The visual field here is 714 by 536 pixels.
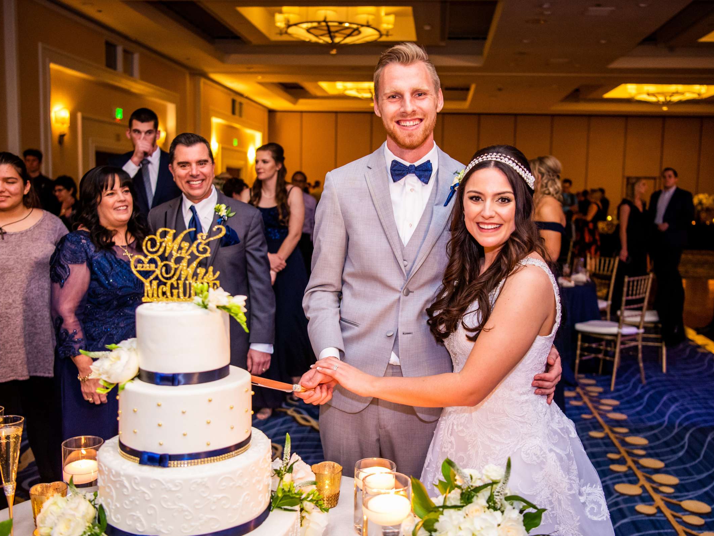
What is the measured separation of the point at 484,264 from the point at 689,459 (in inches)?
129

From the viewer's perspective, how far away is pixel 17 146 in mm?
7287

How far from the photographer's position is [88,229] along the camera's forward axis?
2.74m

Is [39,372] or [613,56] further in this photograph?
[613,56]

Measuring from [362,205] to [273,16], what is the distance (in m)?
9.07

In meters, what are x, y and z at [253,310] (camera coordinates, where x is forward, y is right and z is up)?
(3.28, -0.55, -0.22)

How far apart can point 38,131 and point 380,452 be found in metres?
7.37

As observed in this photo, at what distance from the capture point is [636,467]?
4.16 meters

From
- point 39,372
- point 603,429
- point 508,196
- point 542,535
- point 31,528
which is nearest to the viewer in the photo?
point 542,535

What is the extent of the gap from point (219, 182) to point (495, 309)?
5511mm

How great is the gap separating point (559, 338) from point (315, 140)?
15.8 metres

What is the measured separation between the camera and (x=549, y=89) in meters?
13.6

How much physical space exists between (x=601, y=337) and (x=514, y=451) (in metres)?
4.70

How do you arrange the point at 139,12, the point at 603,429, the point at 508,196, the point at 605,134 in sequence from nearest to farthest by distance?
the point at 508,196
the point at 603,429
the point at 139,12
the point at 605,134

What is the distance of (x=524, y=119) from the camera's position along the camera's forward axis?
58.3ft

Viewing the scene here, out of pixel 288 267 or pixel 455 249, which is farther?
pixel 288 267

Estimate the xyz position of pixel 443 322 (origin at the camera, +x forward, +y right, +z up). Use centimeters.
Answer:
(195, 27, -17)

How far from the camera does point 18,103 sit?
724cm

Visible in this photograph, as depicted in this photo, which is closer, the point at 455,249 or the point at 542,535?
the point at 542,535

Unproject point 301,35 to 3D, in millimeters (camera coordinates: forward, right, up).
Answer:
(9488, -840, 3541)

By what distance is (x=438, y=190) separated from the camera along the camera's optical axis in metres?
2.11

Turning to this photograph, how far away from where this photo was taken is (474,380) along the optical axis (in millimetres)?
1757

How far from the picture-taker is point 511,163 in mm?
1876
